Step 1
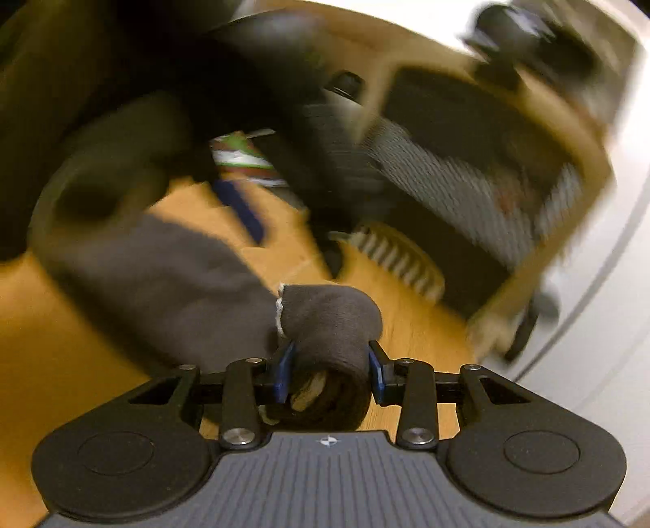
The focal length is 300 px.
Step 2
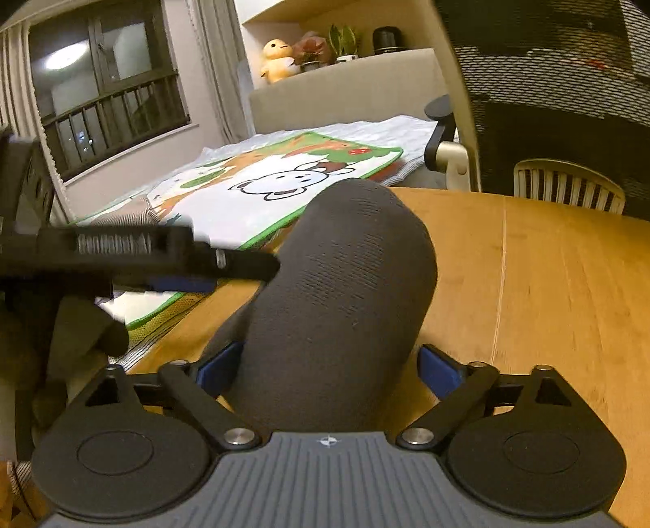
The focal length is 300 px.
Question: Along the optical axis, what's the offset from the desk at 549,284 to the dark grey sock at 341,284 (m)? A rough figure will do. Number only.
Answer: -0.08

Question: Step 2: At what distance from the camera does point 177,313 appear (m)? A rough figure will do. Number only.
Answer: 0.28

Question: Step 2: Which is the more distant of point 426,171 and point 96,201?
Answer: point 96,201

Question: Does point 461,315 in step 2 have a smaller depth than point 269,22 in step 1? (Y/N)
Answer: N.

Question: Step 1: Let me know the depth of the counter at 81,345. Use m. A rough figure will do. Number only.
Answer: 0.12

